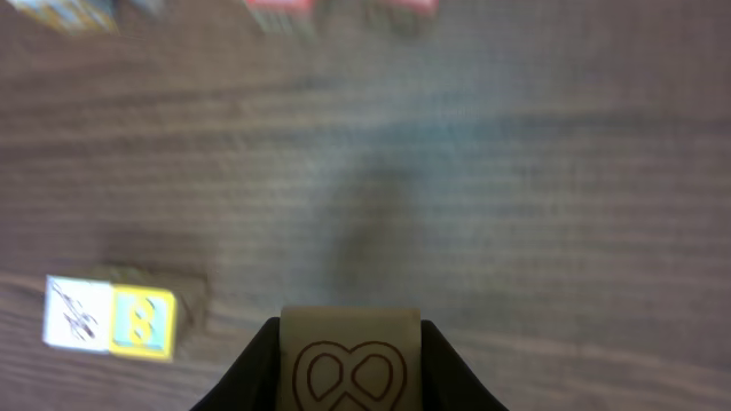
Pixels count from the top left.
Q: Report the depth value at the spot at pixel 36,277. In centimeters, please. A rough figure will do.
A: 20 centimetres.
Q: Compute the depth of the spot at pixel 178,300 in camera coordinates. In centimeters, please. A rough figure will do.
A: 16 centimetres.
Q: depth from camera for the spot at pixel 140,361
In centimeters, please. A rough figure will do.
A: 19 centimetres.
